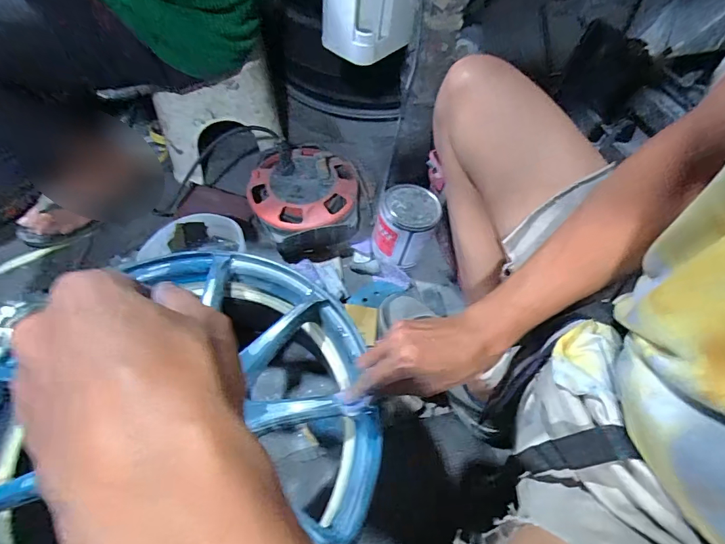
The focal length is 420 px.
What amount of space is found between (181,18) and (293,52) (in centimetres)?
40.7

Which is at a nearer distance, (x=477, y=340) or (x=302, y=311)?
(x=477, y=340)

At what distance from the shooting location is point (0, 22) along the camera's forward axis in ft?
1.670

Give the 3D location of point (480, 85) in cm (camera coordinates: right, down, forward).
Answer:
(13.0, -20.5, 46.7)

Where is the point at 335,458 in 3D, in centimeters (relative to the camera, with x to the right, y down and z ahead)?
(-3.9, 26.6, 60.6)

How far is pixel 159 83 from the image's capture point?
26.75 inches

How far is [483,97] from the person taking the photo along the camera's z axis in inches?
18.32

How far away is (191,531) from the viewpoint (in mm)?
104

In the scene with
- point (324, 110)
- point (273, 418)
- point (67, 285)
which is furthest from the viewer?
point (324, 110)

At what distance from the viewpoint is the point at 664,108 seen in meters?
0.576

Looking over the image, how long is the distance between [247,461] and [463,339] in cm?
31.8

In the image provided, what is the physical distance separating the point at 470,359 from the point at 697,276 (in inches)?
7.74

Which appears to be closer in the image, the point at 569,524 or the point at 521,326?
the point at 569,524

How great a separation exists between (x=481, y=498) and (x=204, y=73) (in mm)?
753

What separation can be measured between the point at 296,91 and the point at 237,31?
13.69 inches

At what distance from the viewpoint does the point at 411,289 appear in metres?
0.778

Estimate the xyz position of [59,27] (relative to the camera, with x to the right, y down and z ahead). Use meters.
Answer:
(-0.392, -0.316, 0.549)

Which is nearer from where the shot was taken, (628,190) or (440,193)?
(628,190)

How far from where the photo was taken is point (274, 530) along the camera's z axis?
0.354 feet

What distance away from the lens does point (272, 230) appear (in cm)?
75.3

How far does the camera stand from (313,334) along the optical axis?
0.542m

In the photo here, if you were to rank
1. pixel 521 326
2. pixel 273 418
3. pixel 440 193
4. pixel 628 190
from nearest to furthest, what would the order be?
pixel 628 190 < pixel 521 326 < pixel 273 418 < pixel 440 193

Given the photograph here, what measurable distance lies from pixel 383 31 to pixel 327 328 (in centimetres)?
43.1
